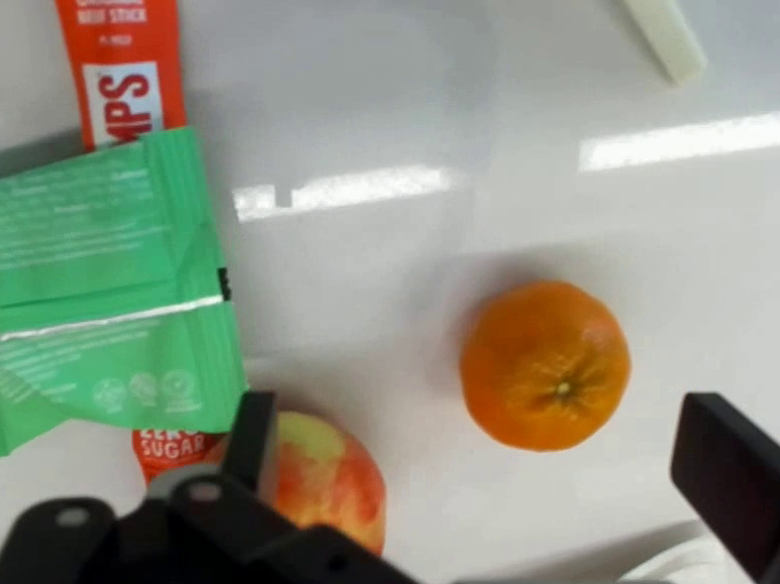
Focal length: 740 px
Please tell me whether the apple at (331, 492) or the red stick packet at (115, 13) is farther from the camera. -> The apple
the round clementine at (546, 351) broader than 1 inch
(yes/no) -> Yes
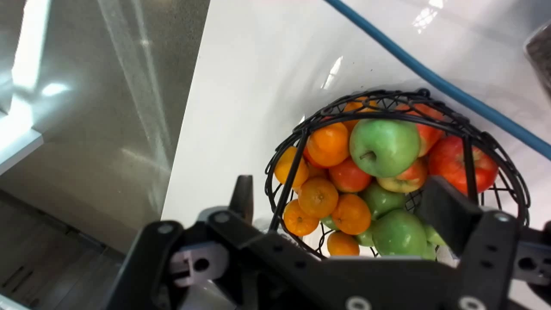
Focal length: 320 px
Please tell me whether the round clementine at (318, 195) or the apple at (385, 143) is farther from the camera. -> The round clementine
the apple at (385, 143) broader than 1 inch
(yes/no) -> Yes
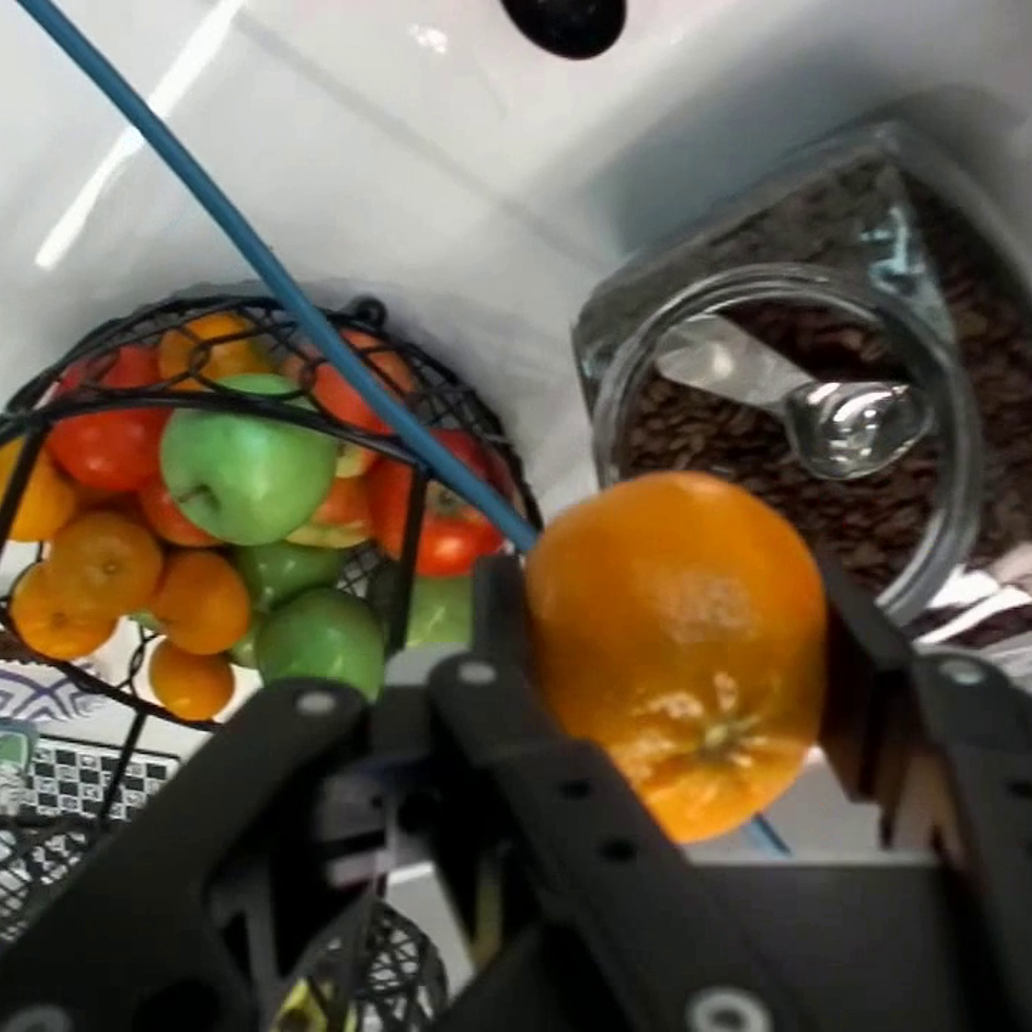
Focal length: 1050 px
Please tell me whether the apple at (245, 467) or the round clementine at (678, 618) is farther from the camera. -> The apple
